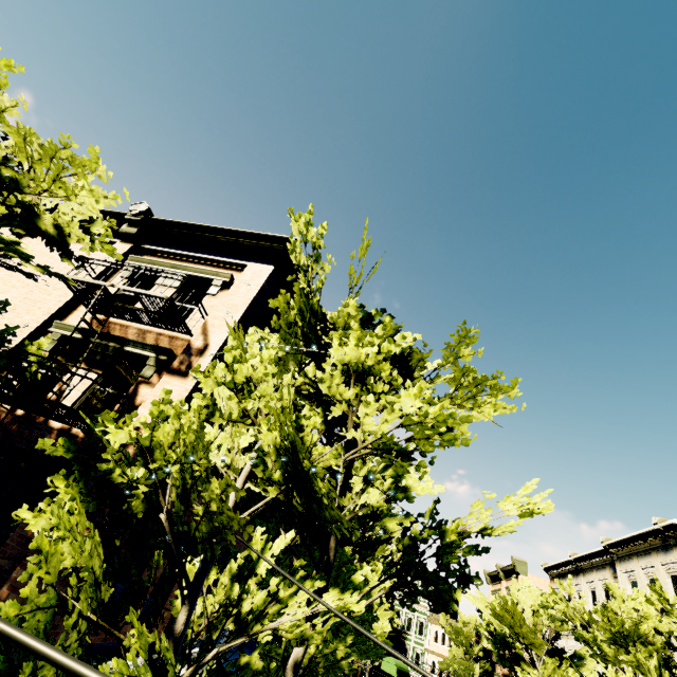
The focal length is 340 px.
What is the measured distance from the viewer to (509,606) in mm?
19859

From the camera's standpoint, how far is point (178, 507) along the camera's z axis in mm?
4496

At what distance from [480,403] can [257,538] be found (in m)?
4.48

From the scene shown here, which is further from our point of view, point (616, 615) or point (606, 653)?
point (616, 615)

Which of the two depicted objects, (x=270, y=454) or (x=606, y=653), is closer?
(x=270, y=454)

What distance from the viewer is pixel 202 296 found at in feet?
32.9

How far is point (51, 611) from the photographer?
2.88 meters

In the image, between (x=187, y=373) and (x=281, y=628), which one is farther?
(x=187, y=373)

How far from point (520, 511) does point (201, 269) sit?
32.3 ft

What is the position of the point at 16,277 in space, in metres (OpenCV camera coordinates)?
(-10.35, -1.95, 10.88)

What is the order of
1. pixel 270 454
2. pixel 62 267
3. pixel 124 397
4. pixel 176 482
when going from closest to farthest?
pixel 176 482 < pixel 270 454 < pixel 124 397 < pixel 62 267

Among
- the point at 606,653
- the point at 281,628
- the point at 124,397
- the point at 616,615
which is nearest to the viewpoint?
the point at 281,628

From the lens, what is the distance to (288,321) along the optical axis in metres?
6.04

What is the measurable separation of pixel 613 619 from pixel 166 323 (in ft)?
60.3

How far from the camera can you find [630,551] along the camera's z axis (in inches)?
763

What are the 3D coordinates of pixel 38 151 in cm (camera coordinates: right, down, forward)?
(-441, -275, 498)

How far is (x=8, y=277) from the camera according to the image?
10898 millimetres

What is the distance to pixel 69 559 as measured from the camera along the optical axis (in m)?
3.96

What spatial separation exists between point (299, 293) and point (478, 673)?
146 feet

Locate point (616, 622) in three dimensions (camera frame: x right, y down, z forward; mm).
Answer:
(10055, 10285, 12258)

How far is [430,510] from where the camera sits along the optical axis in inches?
205

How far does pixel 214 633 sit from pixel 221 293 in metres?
7.64

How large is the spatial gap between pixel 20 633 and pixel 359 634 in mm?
10556
